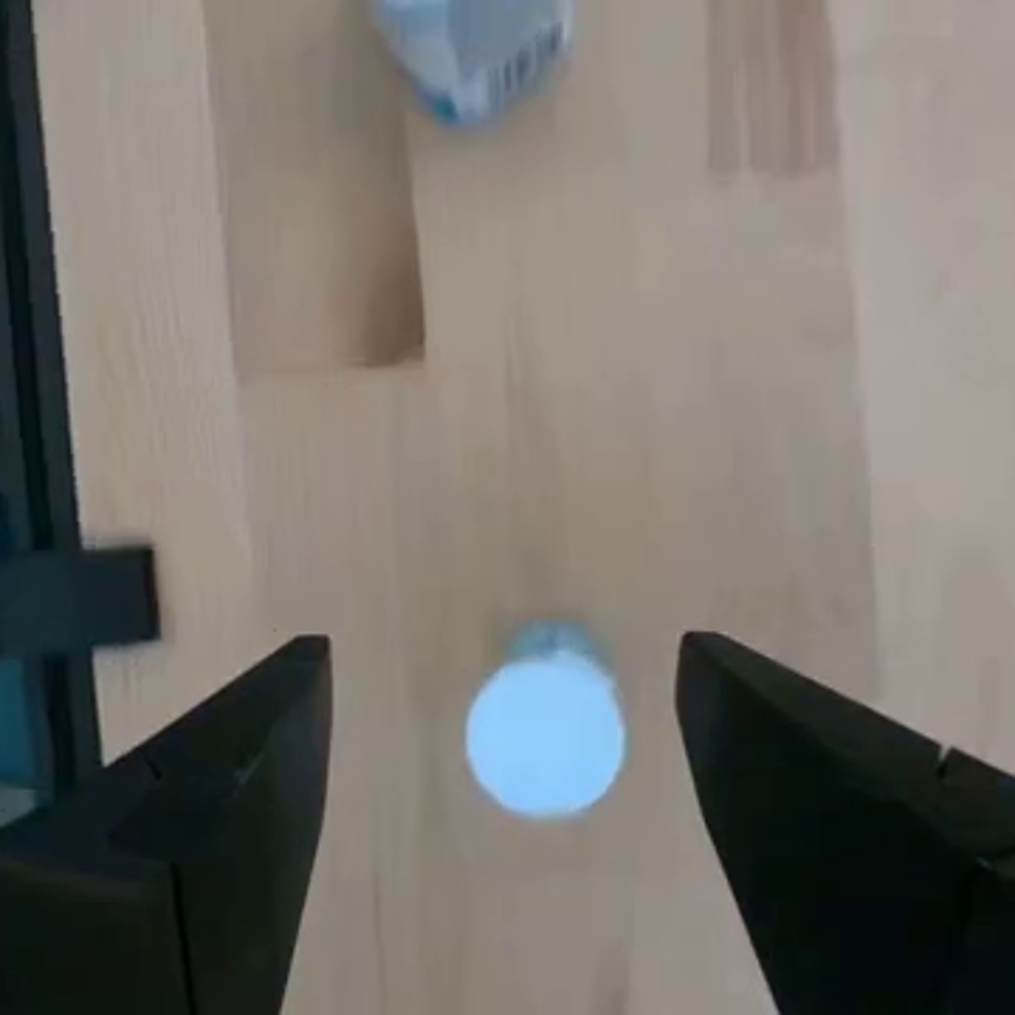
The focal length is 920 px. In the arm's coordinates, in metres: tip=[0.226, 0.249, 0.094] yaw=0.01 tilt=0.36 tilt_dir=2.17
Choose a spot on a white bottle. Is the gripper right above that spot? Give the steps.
White bottle: pixel (477, 46)
Going straight down, the gripper lands at: (553, 566)
Offset right in the image ~ -0.015 m
Offset up in the image ~ 0.105 m
Image right, in the arm's axes = (cos(yaw), sin(yaw)) = (cos(0.01), sin(0.01)) = (1.000, 0.010)
Image up, in the arm's axes = (-sin(yaw), cos(yaw)) = (-0.010, 1.000)
Move = offset right * image right + offset up * image up = -0.015 * (1.000, 0.010) + 0.105 * (-0.010, 1.000) = (-0.016, 0.105) m
Goal = tip + move = (0.226, 0.249) + (-0.016, 0.105) = (0.210, 0.354) m
Distance to move = sqrt((-0.016)**2 + 0.105**2) = 0.106 m
Lined up (within 0.02 m)? 0.106 >= 0.02, so no
